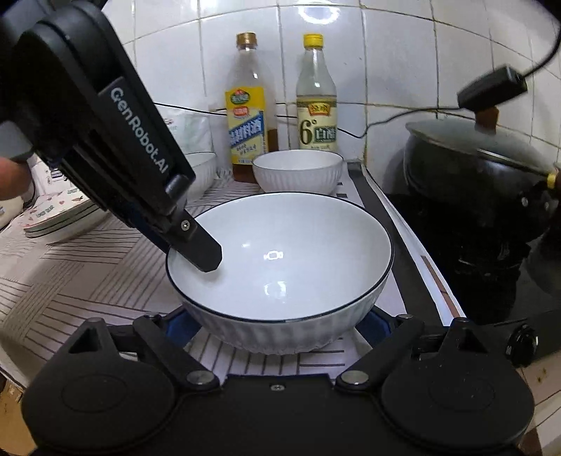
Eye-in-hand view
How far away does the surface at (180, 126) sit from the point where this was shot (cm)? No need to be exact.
That's 44 cm.
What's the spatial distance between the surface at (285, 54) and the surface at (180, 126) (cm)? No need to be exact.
About 24 cm apart.
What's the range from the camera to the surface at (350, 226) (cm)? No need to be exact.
The depth is 15 cm.
